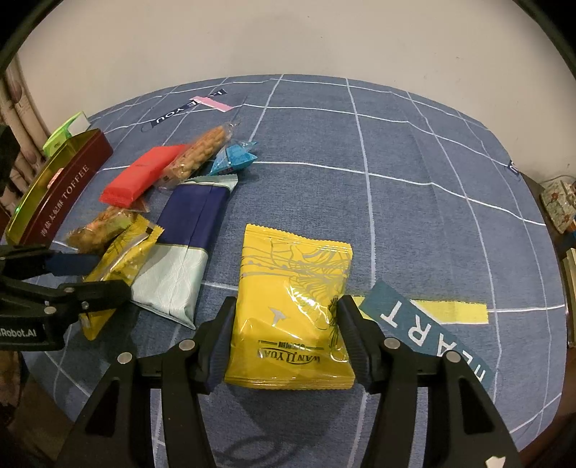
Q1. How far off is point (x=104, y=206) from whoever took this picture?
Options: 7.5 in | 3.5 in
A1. 7.5 in

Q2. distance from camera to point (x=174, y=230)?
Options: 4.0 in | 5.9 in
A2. 5.9 in

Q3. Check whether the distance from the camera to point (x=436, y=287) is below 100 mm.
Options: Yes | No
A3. No

